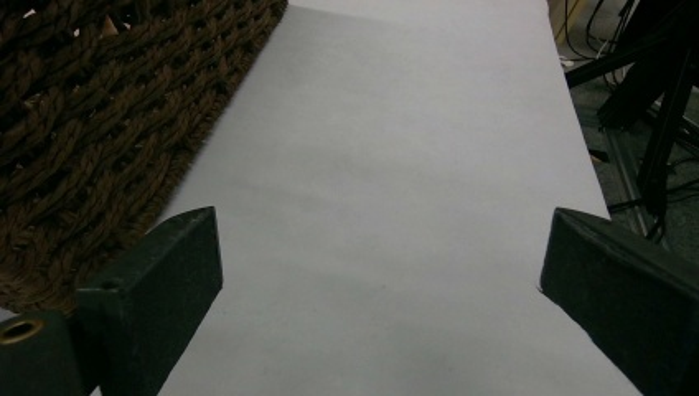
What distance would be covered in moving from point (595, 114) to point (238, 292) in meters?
1.461

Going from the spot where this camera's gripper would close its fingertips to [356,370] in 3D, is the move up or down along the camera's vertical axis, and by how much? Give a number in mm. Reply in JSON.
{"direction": "down", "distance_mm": 57}

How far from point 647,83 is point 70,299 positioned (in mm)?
1370

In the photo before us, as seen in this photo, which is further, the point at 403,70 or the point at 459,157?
the point at 403,70

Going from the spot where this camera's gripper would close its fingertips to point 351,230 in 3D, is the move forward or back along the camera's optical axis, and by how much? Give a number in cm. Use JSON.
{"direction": "forward", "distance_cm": 5.5}

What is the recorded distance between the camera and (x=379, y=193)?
18.1cm

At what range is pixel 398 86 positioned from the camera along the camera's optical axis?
23.6 centimetres

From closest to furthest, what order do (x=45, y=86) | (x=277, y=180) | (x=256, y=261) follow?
1. (x=45, y=86)
2. (x=256, y=261)
3. (x=277, y=180)

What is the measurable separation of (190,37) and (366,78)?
0.377 feet

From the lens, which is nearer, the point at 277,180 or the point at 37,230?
the point at 37,230

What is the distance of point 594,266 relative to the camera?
0.243 feet

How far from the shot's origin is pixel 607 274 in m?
0.071

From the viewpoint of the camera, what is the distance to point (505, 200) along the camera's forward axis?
18.4 centimetres

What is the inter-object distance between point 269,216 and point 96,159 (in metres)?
0.071

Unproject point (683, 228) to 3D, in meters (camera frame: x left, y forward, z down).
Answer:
(-0.937, 0.997, 0.087)

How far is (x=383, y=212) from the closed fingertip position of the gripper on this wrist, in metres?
0.062

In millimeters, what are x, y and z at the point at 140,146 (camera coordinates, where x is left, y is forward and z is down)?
(84, 145, -21)

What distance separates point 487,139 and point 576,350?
0.389 feet

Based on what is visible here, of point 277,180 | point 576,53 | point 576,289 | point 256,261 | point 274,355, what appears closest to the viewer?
point 576,289

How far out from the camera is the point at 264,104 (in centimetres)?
21.5

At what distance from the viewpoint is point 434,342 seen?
13.9 cm

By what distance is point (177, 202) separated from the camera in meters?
0.168

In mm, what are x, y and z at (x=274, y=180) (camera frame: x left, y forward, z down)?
(37, 181, -9)

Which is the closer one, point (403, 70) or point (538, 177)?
point (538, 177)

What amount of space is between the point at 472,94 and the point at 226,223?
175mm

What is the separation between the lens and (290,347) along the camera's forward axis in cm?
13.4

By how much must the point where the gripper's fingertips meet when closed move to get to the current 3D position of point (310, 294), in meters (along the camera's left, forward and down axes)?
(0.024, 0.034, 0.033)
